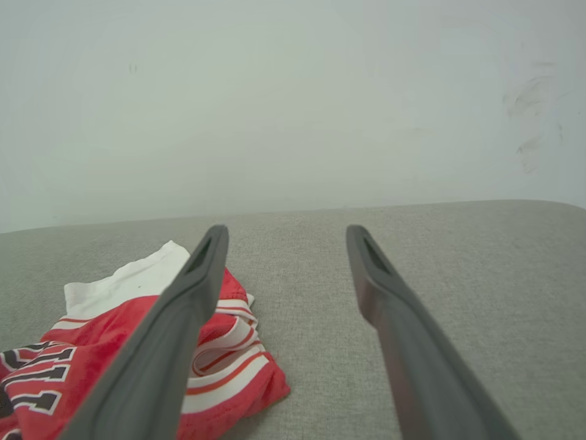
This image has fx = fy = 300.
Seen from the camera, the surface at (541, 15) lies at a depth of 47.2 centimeters.
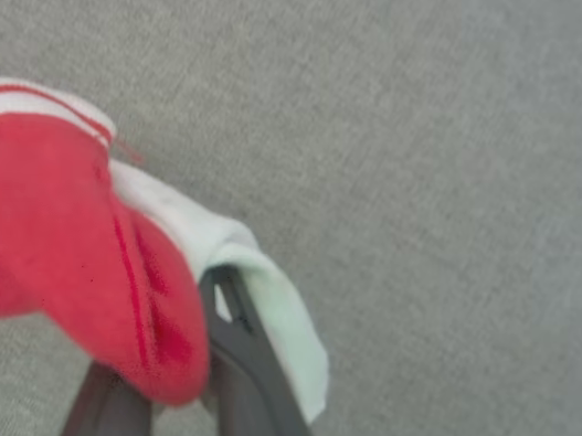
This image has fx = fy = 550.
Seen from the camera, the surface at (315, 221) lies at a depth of 21.1 centimeters.
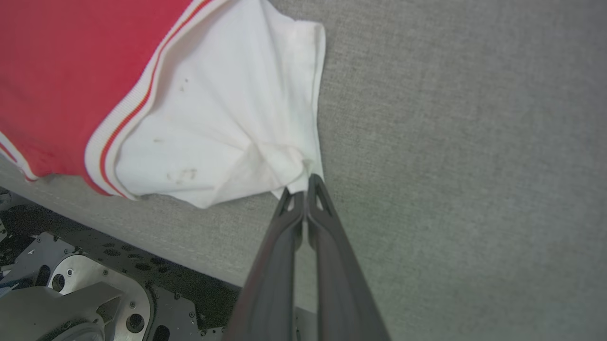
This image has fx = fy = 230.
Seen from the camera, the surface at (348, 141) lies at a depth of 13.3 centimeters.
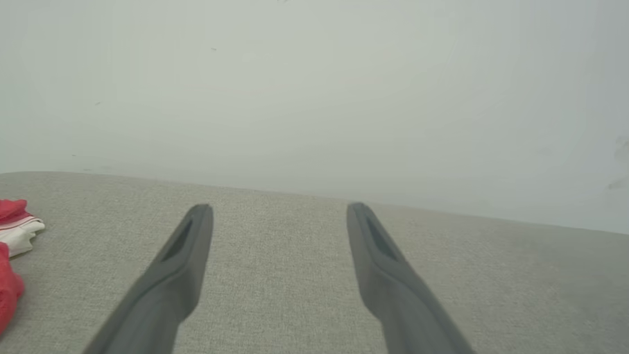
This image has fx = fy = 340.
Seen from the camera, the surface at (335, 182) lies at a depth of 69.2 centimeters.
